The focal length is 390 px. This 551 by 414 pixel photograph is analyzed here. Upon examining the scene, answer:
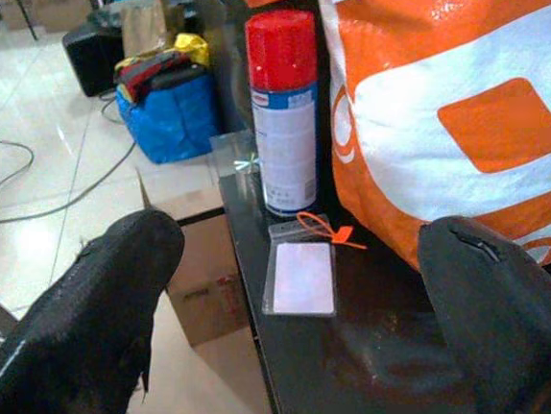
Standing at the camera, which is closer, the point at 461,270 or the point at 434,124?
the point at 461,270

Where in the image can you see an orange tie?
(327,231)

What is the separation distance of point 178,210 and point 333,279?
0.674m

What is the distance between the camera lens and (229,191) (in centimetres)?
48.0

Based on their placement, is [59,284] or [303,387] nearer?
[59,284]

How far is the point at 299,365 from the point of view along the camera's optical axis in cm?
30.2

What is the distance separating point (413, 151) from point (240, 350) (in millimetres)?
784

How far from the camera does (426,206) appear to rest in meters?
0.282

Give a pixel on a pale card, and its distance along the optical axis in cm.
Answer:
[301,276], 35.8 cm

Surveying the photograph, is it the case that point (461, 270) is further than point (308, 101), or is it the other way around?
point (308, 101)

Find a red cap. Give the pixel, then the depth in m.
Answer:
(282, 53), 0.317 m

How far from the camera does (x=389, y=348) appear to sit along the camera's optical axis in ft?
1.002

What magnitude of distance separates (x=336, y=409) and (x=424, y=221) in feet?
0.490

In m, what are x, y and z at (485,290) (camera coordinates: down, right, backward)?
(0.016, 0.040, -0.074)

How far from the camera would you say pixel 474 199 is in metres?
0.268

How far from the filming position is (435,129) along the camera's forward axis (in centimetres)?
24.9

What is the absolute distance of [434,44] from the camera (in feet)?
0.740

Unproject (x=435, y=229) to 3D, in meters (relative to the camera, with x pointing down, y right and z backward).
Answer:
(0.005, 0.037, -0.090)

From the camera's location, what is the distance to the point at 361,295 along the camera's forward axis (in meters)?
0.341

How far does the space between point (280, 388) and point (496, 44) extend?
0.266m
